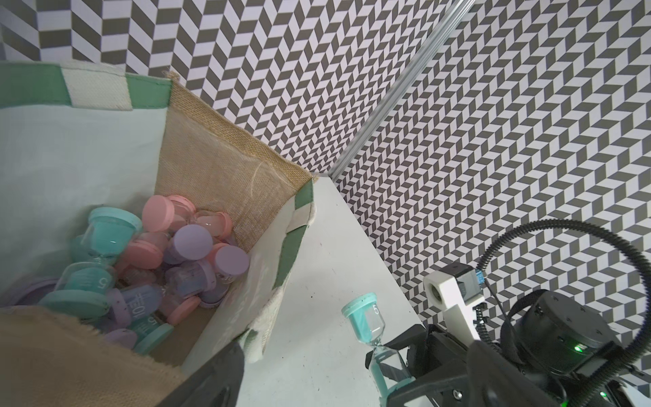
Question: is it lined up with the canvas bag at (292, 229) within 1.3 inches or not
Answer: No

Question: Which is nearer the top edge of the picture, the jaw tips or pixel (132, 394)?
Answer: The jaw tips are closer to the top edge than pixel (132, 394).

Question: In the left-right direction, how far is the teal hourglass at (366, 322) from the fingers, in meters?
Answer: 0.032 meters right, more or less.

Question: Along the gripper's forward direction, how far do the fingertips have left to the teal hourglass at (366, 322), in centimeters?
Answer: I'd say 11.4 centimeters.

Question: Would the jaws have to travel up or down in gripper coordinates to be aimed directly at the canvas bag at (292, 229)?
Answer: Move the gripper down.

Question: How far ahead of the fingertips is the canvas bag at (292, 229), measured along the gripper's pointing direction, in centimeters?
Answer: 16.6 centimeters along the approach axis.

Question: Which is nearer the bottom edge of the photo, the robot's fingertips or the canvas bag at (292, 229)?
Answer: The robot's fingertips are closer to the bottom edge than the canvas bag at (292, 229).

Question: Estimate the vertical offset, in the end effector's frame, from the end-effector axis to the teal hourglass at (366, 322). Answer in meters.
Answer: It's 0.130 meters down in the gripper's frame.

